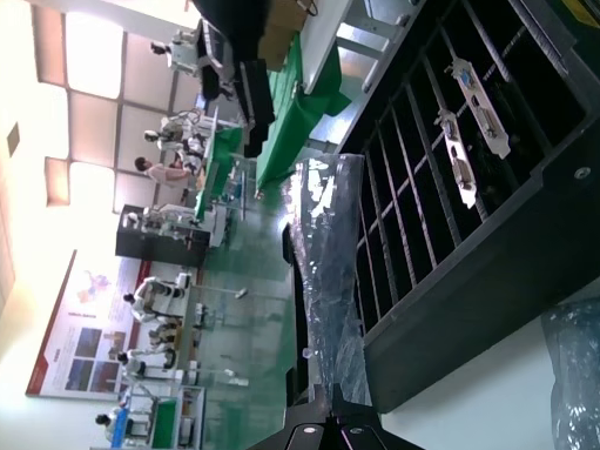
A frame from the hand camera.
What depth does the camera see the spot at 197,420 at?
~247.7 in

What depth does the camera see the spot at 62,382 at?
~277.0 in

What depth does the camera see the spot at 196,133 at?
~227.9 in

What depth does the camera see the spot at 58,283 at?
~309.3 in

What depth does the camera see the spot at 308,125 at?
~70.4 in

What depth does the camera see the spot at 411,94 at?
~22.3 in

